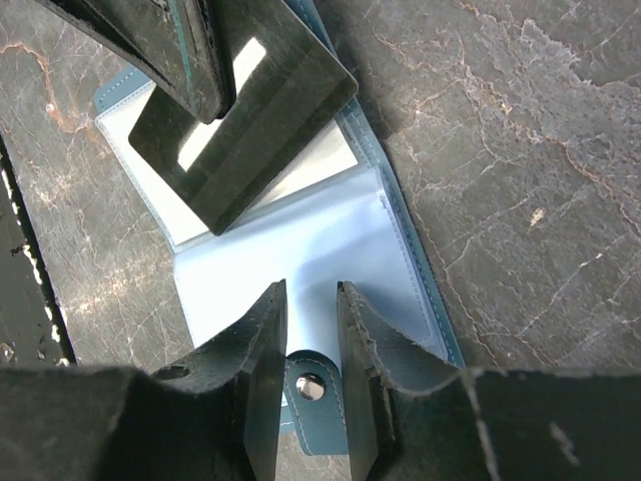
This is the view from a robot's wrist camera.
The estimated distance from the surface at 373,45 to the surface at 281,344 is 10.7 cm.
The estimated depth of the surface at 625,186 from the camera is 12.5 cm.
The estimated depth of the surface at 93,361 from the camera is 21.8 cm.
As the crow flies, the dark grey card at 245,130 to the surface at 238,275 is 5.5 cm.
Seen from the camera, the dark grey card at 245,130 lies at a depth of 14.9 cm.
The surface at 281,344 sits 12.0 cm from the camera.
